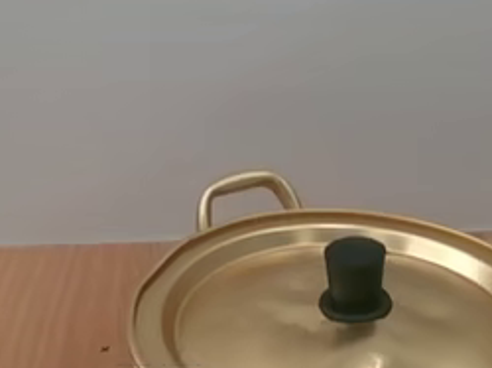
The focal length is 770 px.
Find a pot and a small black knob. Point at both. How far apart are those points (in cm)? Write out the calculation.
Pot: at (392, 367), depth ≈ 26.2 cm
Small black knob: at (357, 298), depth ≈ 27.9 cm
Offset in the image plane ≈ 2.4 cm
Depth offset = 27.9 - 26.2 = 1.7 cm
Distance = √(offset in the image plane² + depth offset²) = √(2.4² + 1.7²) = 2.9 cm
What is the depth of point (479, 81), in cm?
46.3
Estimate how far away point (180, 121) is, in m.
0.47
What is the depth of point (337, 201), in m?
0.50
